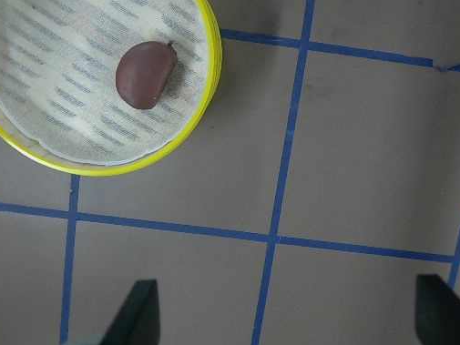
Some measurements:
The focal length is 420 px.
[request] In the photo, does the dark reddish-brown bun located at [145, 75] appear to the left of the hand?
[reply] yes
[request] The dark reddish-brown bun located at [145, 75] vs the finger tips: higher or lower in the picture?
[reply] higher
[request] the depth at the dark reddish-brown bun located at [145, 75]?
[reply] approx. 0.378 metres
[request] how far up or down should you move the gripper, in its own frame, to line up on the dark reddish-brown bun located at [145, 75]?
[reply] up by 0.082 metres
